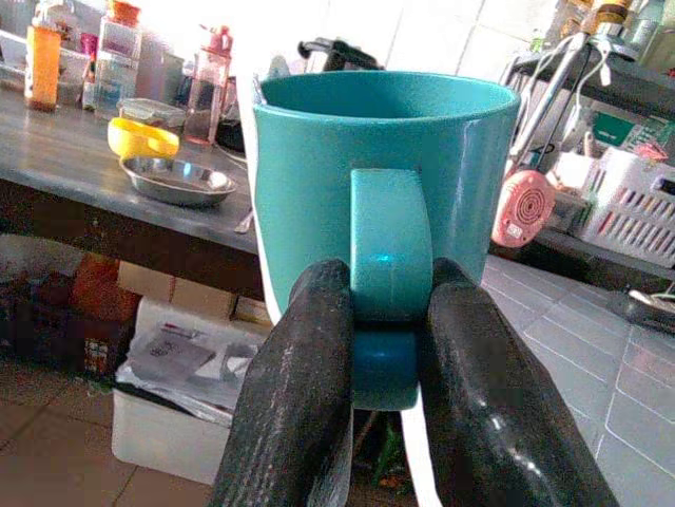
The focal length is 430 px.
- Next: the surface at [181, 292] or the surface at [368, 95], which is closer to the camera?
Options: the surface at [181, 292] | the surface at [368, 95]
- the surface at [368, 95]
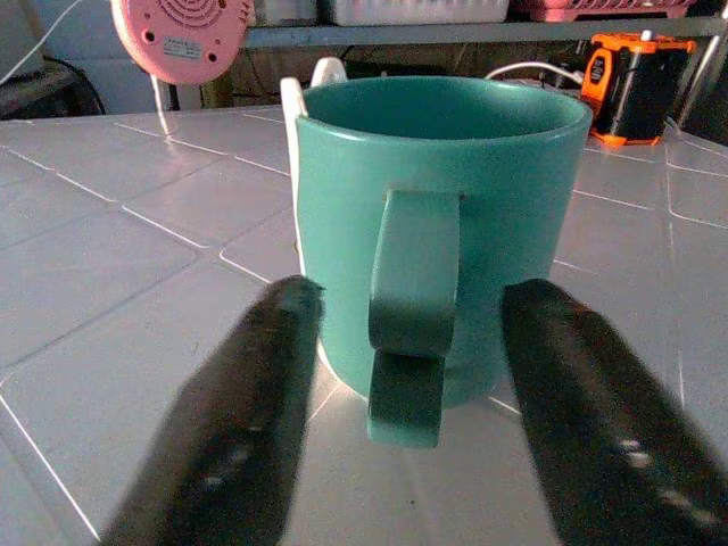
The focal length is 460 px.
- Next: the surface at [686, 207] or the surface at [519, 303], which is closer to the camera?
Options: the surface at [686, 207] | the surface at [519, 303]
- the surface at [519, 303]
